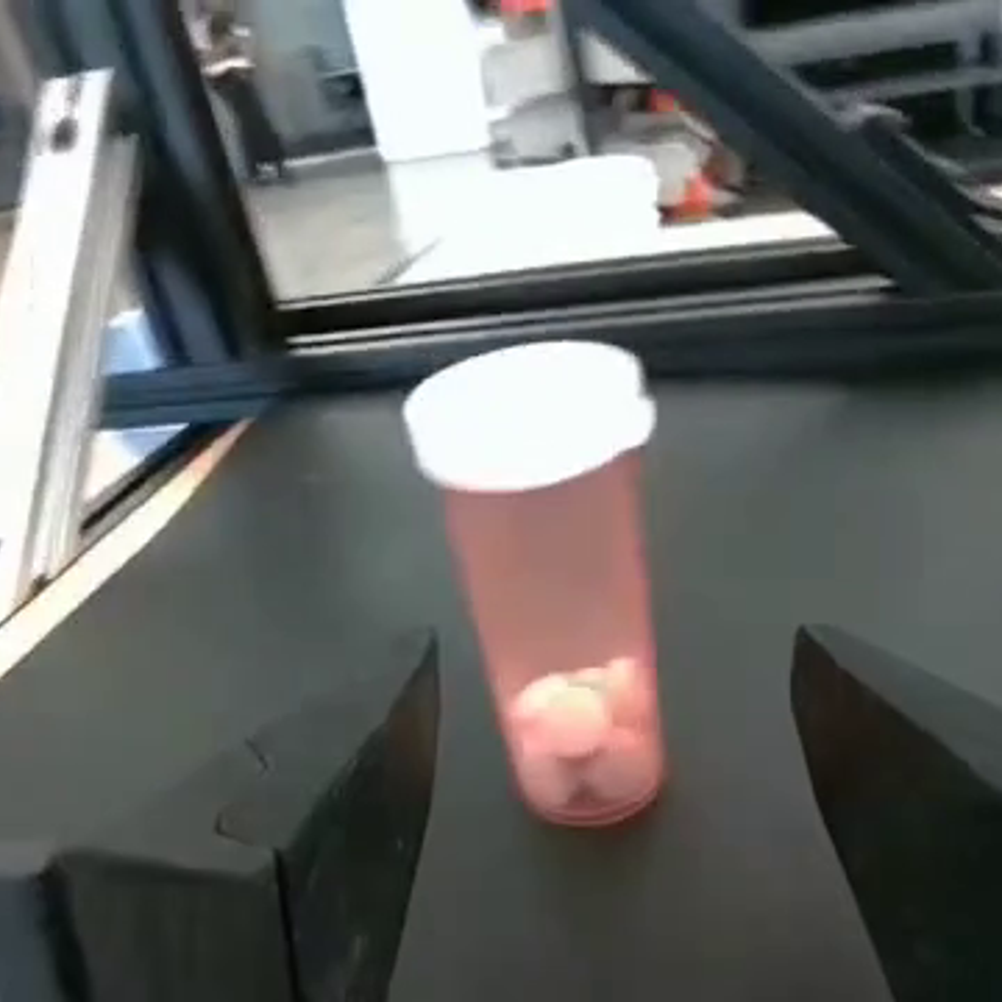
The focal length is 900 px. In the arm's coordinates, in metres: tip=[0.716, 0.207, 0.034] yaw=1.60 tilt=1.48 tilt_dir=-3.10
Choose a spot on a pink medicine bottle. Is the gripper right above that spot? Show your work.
Pink medicine bottle: at (552, 597)
Where the gripper would land: (613, 658)
Error right in the image ≈ -0.006 m
Error up in the image ≈ 0.001 m
Image right, in the arm's axes = (cos(yaw), sin(yaw)) = (cos(1.60), sin(1.60)) = (-0.029, 1.000)
Image up, in the arm's axes = (-sin(yaw), cos(yaw)) = (-1.000, -0.029)
Move = error right × image right + error up × image up = -0.006 × (-0.029, 1.000) + 0.001 × (-1.000, -0.029) = (-0.001, -0.006) m
New position = tip + move = (0.716, 0.207) + (-0.001, -0.006) = (0.715, 0.201) m
Distance to move = √((-0.001)² + (-0.006)²) = 0.006 m
Lined up (within 0.02 m)? 0.006 < 0.02, so yes
